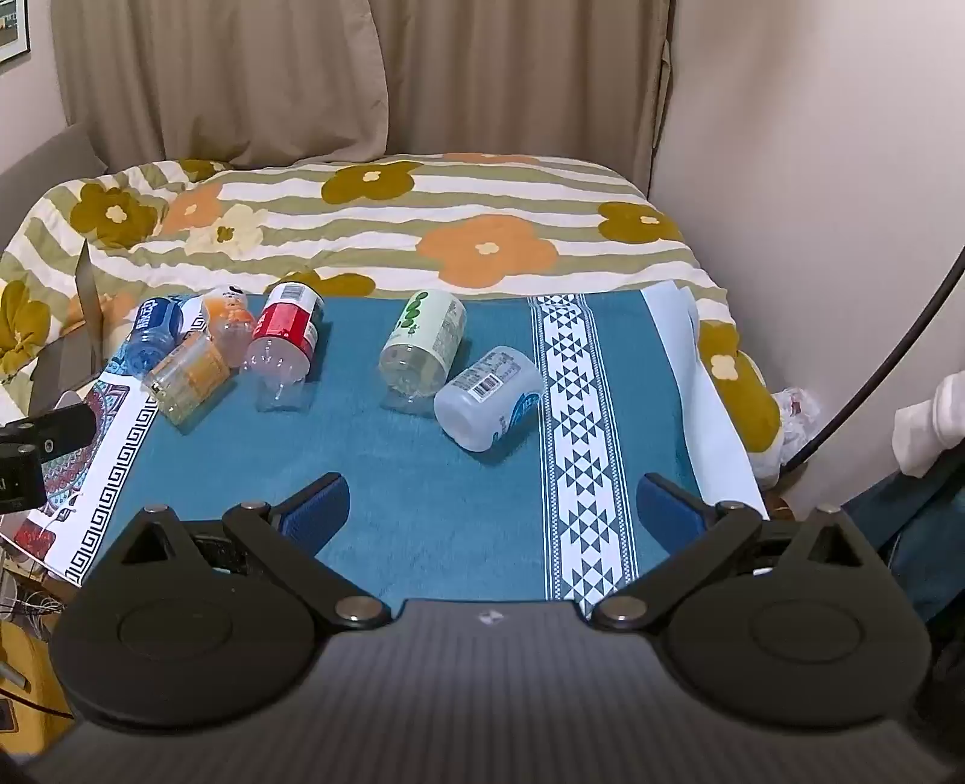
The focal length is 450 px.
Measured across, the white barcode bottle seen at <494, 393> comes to 0.056 meters.
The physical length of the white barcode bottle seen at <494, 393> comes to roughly 0.088 meters.
